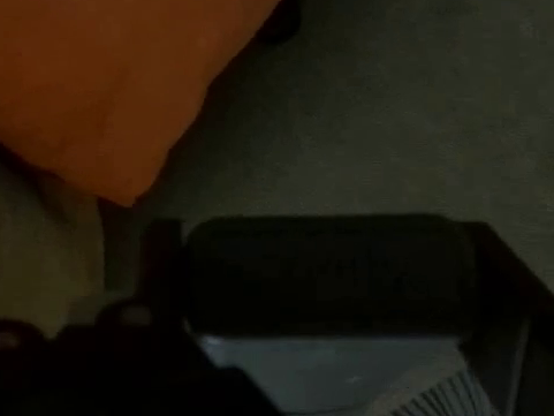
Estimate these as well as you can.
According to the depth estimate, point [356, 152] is 26 in from the camera.
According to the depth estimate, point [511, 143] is 25 in from the camera.
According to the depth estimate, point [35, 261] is 24 in from the camera.
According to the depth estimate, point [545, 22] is 25 in from the camera.
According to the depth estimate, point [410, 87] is 26 in from the camera.
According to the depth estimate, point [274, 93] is 27 in from the camera.
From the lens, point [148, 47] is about 20 in away.
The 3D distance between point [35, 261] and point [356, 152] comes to 10 in.
